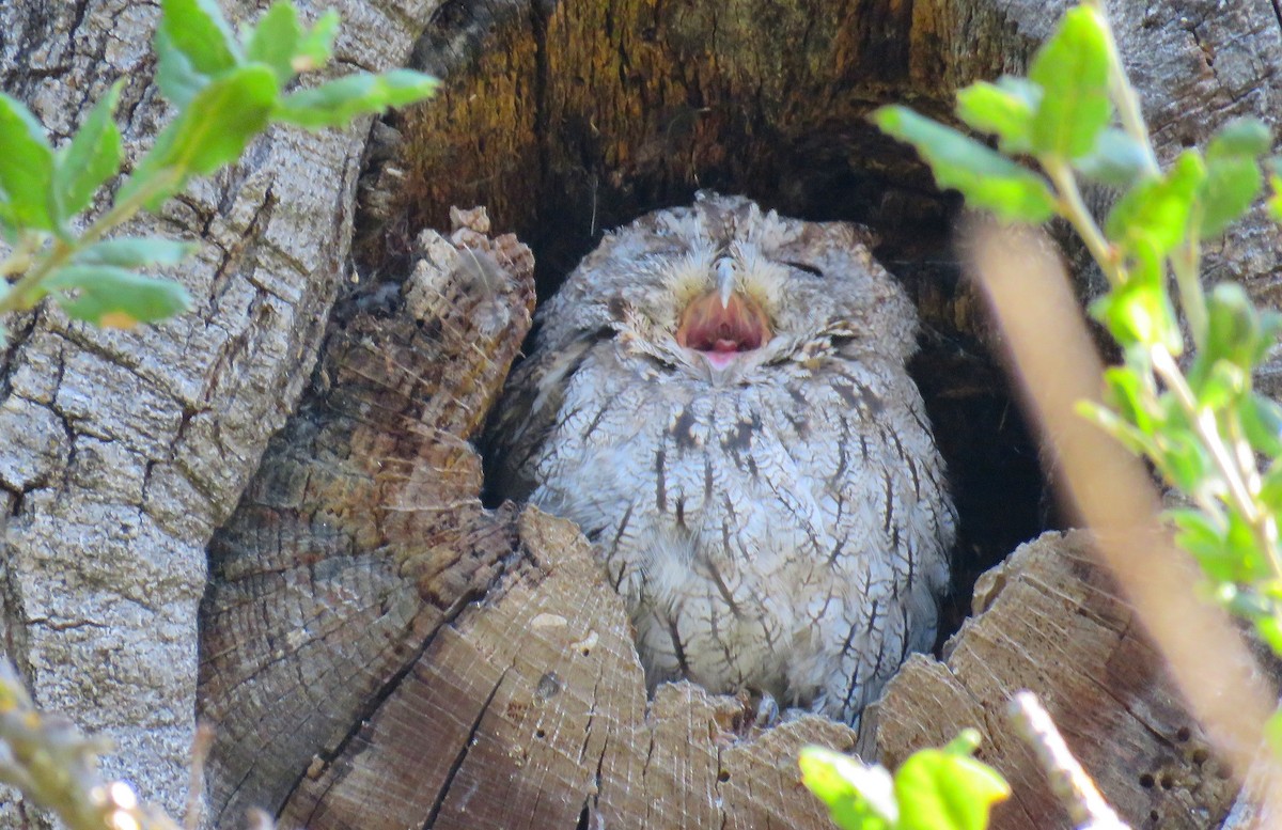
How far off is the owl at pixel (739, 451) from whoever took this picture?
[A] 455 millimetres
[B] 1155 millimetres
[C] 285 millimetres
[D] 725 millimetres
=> [A]
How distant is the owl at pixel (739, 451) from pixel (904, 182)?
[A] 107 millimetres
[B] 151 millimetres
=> [A]
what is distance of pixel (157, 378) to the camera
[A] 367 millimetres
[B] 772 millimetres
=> [A]
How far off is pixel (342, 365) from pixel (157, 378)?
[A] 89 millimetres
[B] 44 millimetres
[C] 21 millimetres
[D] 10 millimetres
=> [B]
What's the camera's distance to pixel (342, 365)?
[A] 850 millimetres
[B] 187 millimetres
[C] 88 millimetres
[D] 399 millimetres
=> [D]
